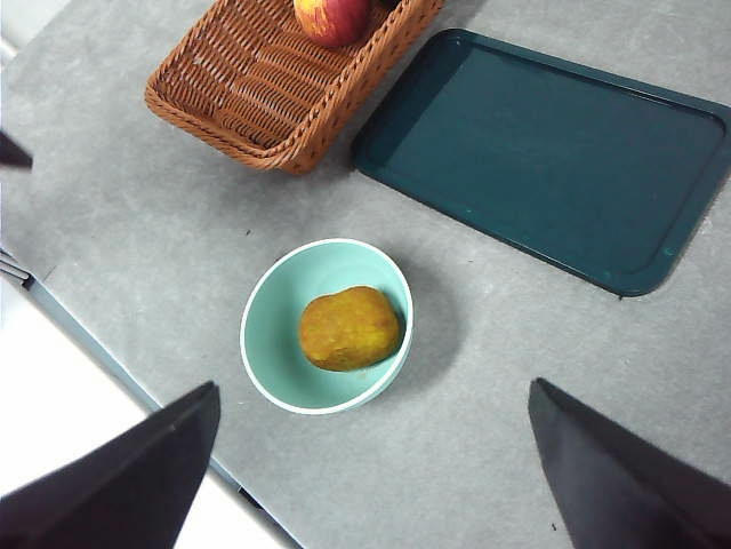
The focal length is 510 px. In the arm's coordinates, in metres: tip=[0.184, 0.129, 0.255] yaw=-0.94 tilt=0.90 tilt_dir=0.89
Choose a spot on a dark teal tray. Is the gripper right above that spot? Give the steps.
Dark teal tray: at (547, 154)
Spot straight below the gripper: (490, 491)
Error right in the image ≈ 0.069 m
Error up in the image ≈ 0.237 m
Image right, in the arm's axes = (cos(yaw), sin(yaw)) = (cos(-0.94), sin(-0.94)) = (0.590, -0.808)
Image up, in the arm's axes = (-sin(yaw), cos(yaw)) = (0.808, 0.590)
Move = error right · image right + error up · image up = 0.069 · (0.590, -0.808) + 0.237 · (0.808, 0.590) = (0.232, 0.084) m
New position = tip + move = (0.184, 0.129) + (0.232, 0.084) = (0.416, 0.213) m
Length of the move = √(0.232² + 0.084²) = 0.247 m
Lined up (within 0.02 m)? 0.247 ≥ 0.02, so no
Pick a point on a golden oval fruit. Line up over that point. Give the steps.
Golden oval fruit: at (351, 329)
Spot straight below the gripper: (490, 491)
Error right in the image ≈ -0.075 m
Error up in the image ≈ 0.096 m
Image right, in the arm's axes = (cos(yaw), sin(yaw)) = (cos(-0.94), sin(-0.94)) = (0.590, -0.808)
Image up, in the arm's axes = (-sin(yaw), cos(yaw)) = (0.808, 0.590)
Move = error right · image right + error up · image up = -0.075 · (0.590, -0.808) + 0.096 · (0.808, 0.590) = (0.033, 0.117) m
New position = tip + move = (0.184, 0.129) + (0.033, 0.117) = (0.217, 0.246) m
Length of the move = √(0.033² + 0.117²) = 0.122 m
Lined up before moving (within 0.02 m)? 0.122 ≥ 0.02, so no
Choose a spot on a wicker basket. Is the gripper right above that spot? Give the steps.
Wicker basket: at (274, 92)
Spot straight below the gripper: (490, 491)
Error right in the image ≈ -0.166 m
Error up in the image ≈ 0.358 m
Image right, in the arm's axes = (cos(yaw), sin(yaw)) = (cos(-0.94), sin(-0.94)) = (0.590, -0.808)
Image up, in the arm's axes = (-sin(yaw), cos(yaw)) = (0.808, 0.590)
Move = error right · image right + error up · image up = -0.166 · (0.590, -0.808) + 0.358 · (0.808, 0.590) = (0.191, 0.345) m
New position = tip + move = (0.184, 0.129) + (0.191, 0.345) = (0.375, 0.474) m
Length of the move = √(0.191² + 0.345²) = 0.394 m
Lined up (within 0.02 m)? 0.394 ≥ 0.02, so no
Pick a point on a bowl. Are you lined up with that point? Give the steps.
Bowl: at (264, 363)
Spot straight below the gripper: (490, 491)
Error right in the image ≈ -0.146 m
Error up in the image ≈ 0.085 m
Image right, in the arm's axes = (cos(yaw), sin(yaw)) = (cos(-0.94), sin(-0.94)) = (0.590, -0.808)
Image up, in the arm's axes = (-sin(yaw), cos(yaw)) = (0.808, 0.590)
Move = error right · image right + error up · image up = -0.146 · (0.590, -0.808) + 0.085 · (0.808, 0.590) = (-0.017, 0.168) m
New position = tip + move = (0.184, 0.129) + (-0.017, 0.168) = (0.167, 0.297) m
Length of the move = √((-0.017)² + 0.168²) = 0.169 m
Lined up (within 0.02 m)? 0.169 ≥ 0.02, so no
